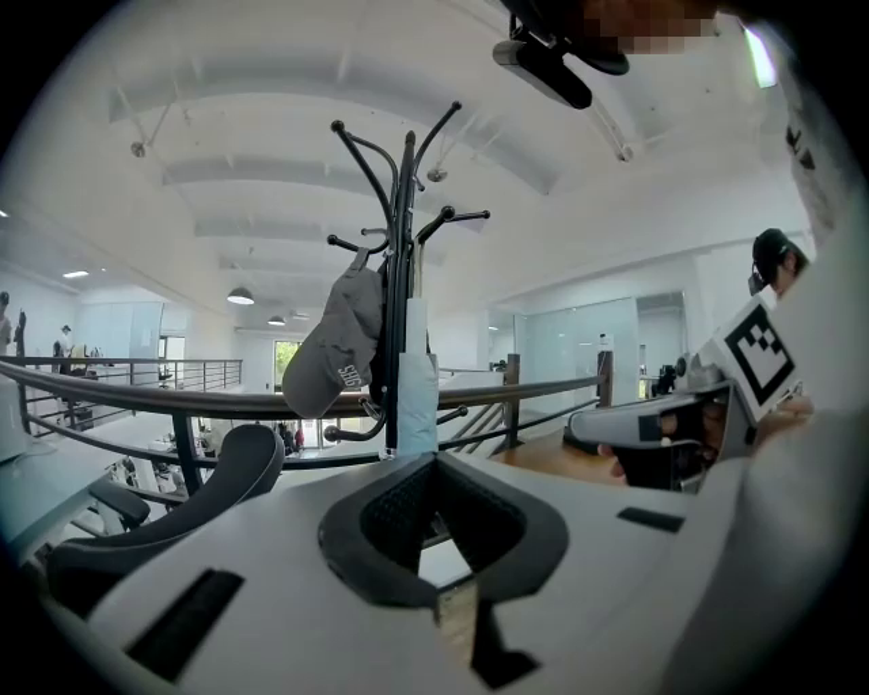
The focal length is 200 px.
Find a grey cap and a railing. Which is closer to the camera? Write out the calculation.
Grey cap: pixel (333, 360), depth ≈ 30.8 cm
Railing: pixel (511, 391), depth ≈ 103.7 cm
Comparison: 30.8 < 103.7
Closer: grey cap
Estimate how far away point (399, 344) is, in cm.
36.7
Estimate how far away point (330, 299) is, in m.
0.299
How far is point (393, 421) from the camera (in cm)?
37.2
